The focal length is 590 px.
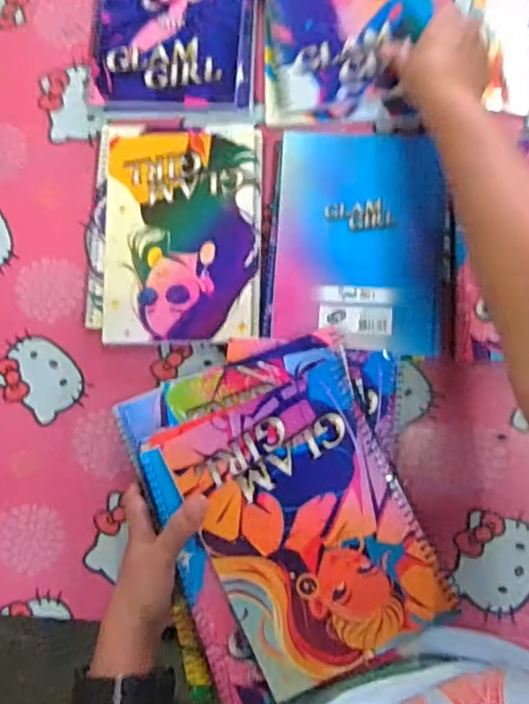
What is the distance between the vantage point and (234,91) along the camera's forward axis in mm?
555

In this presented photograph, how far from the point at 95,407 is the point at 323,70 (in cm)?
37.8

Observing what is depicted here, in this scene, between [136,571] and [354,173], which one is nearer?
[136,571]

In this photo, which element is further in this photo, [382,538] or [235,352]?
[235,352]

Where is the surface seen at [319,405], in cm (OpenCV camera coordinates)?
(4.1, 4.0, 43.7)

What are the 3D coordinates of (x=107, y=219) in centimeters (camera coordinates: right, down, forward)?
(-14.9, -12.5, 55.6)

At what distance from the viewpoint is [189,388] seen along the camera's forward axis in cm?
47.7

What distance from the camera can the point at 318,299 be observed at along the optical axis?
1.737ft

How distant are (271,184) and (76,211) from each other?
0.632 ft

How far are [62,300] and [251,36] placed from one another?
311 millimetres

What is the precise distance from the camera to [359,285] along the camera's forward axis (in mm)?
528

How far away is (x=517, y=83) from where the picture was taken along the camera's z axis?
1.722 feet

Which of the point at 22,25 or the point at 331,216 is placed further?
the point at 22,25

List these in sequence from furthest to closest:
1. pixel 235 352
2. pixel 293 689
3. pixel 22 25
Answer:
pixel 22 25
pixel 235 352
pixel 293 689

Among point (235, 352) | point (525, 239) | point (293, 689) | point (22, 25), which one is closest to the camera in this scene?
point (525, 239)

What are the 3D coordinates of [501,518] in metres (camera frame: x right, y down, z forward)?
(0.201, 0.141, 0.506)

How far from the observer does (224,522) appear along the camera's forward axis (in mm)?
436

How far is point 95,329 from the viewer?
0.556 m

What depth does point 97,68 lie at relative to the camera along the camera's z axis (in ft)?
1.881

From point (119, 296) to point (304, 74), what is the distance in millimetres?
269

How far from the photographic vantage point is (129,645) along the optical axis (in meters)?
0.413

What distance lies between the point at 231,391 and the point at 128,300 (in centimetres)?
14.6

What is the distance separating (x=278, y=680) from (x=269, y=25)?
55.8 cm
